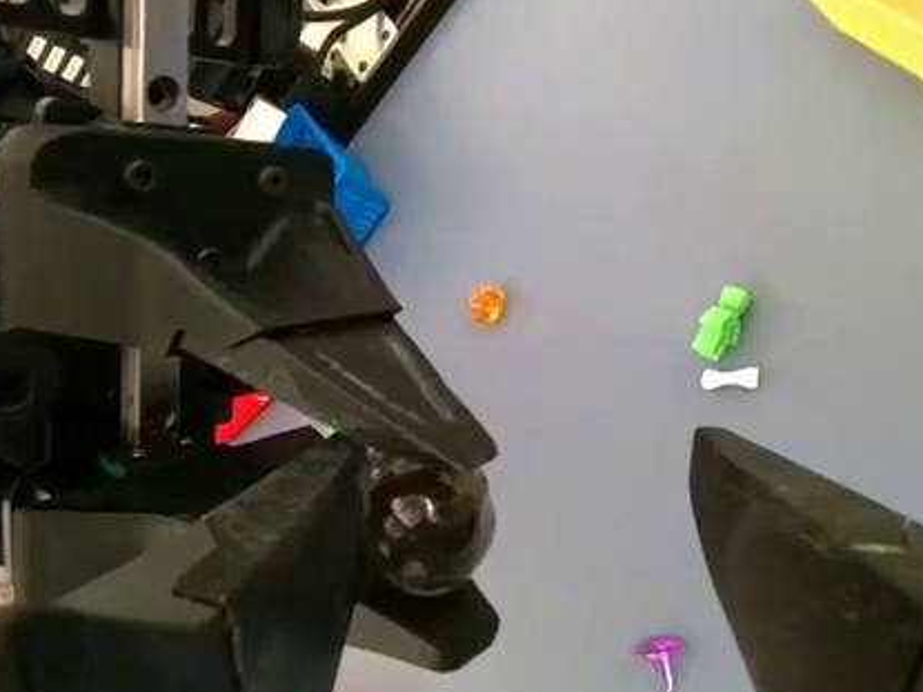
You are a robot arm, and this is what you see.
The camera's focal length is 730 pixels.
What lateral and vertical jog brings the TCP onto the line toward the small dark grey round trinket at column 423, row 526, in metres? Format: JSON Positive means left and down.
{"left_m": 0.016, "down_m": 0.001}
